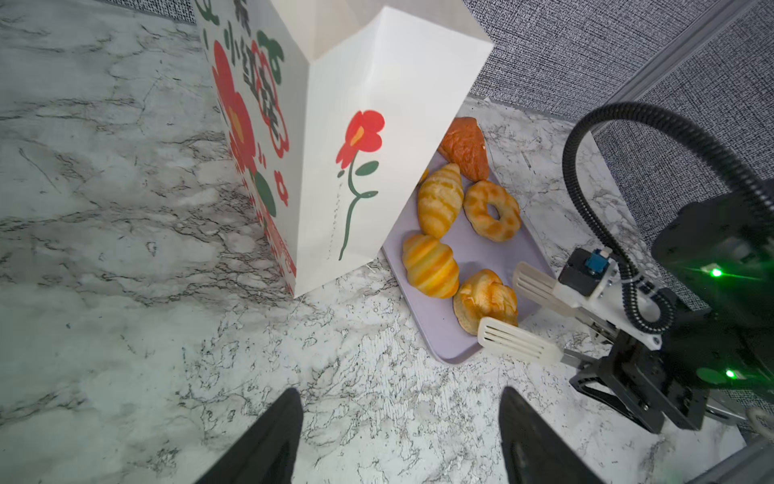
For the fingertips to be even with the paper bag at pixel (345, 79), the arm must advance 3 in.
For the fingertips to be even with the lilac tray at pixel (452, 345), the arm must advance 8 in.
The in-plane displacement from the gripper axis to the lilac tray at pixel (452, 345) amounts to 3 in to the right and 7 in down.
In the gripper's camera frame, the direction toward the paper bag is up.
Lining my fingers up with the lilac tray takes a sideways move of 3 in to the right.
